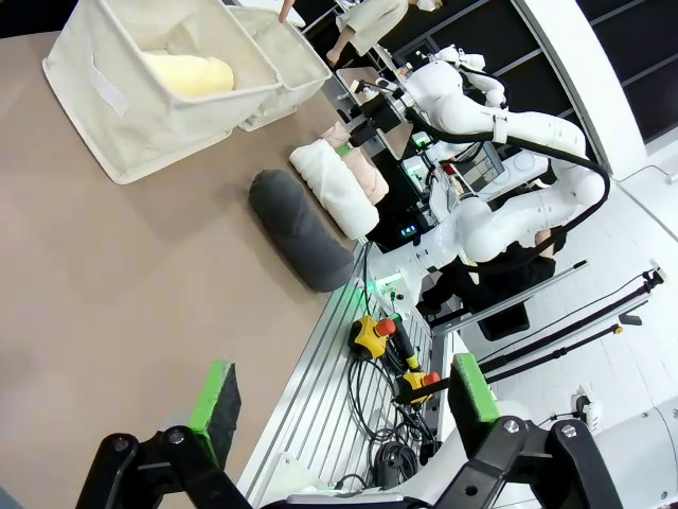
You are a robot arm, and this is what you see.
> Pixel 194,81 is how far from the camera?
~47.0 cm
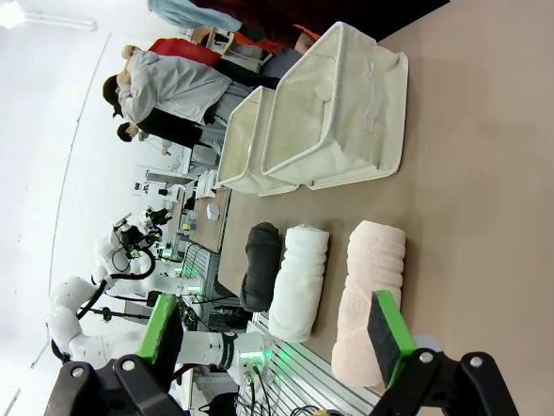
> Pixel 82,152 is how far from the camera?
~449.4 cm
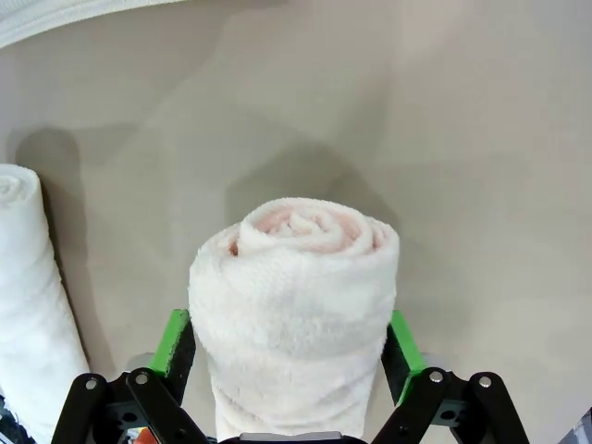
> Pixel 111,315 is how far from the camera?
~21.0 cm
